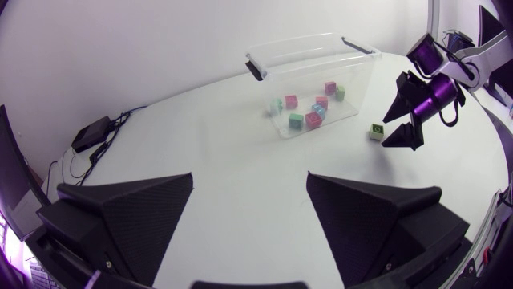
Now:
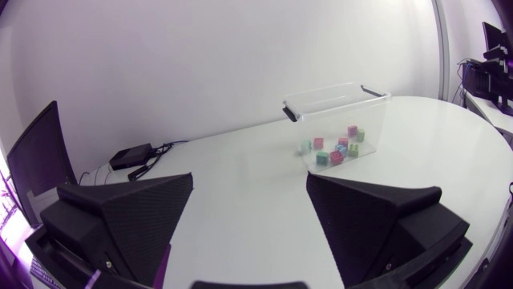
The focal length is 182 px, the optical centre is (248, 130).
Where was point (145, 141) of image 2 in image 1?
[102, 115]
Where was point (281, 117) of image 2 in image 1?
[245, 71]
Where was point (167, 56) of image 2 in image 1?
[114, 17]
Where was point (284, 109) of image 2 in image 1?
[248, 64]
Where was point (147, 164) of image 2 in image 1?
[107, 141]
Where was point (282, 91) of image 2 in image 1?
[245, 41]
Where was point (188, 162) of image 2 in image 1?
[148, 133]
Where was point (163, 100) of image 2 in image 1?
[114, 67]
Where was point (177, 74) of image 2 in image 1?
[126, 35]
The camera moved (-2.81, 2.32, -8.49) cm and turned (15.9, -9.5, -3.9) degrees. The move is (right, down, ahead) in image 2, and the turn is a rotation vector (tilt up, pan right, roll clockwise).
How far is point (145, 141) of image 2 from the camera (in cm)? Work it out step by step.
Match in image 1: (102, 115)
Lens distortion: too large to triangulate
Depth by eye ≈ 85.2 cm
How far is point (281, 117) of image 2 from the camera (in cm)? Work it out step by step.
Match in image 1: (245, 71)
Lens distortion: small
Without the rotation = (245, 71) rotated by (-15.9, 9.5, 3.9) degrees = (277, 124)
Shift in y = 124 - 117 = 7 px, too small to triangulate
Depth by eye ≈ 83.5 cm
